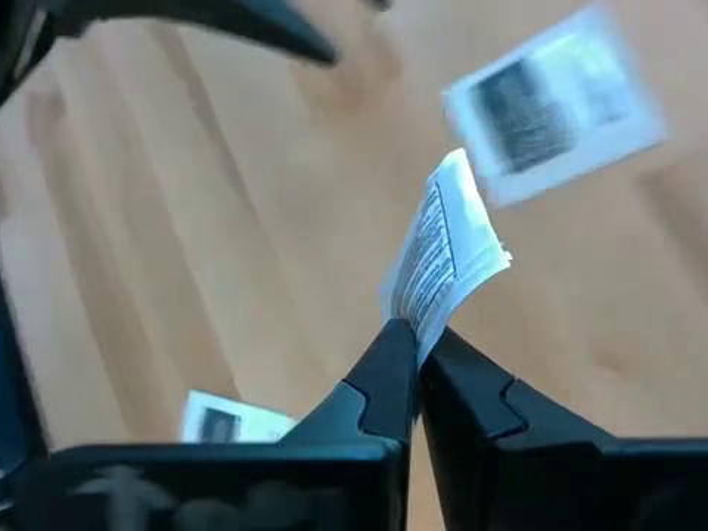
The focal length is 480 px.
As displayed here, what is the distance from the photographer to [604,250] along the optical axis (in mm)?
150

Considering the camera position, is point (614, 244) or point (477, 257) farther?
point (614, 244)

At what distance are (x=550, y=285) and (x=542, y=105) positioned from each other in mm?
61

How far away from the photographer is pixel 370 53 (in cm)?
19.2

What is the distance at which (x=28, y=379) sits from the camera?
0.953ft

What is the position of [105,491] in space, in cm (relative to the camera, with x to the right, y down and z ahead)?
(-1.7, 1.6, 3.5)

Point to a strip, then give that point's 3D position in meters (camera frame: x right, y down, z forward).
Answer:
(443,258), at (0.018, -0.001, 0.097)

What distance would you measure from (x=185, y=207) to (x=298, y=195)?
0.216 feet

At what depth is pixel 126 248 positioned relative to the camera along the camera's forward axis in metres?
0.255

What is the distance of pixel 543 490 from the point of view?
0.155 feet

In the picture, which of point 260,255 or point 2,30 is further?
point 260,255

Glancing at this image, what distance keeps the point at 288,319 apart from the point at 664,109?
0.156 metres

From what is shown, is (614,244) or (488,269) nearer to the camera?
(488,269)

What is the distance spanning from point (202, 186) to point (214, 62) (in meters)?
0.059

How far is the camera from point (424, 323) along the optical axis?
9.5cm

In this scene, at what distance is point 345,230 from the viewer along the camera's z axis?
0.195m

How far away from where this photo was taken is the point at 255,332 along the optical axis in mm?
214

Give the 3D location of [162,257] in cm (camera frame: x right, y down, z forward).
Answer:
(-9.4, -0.4, 24.3)
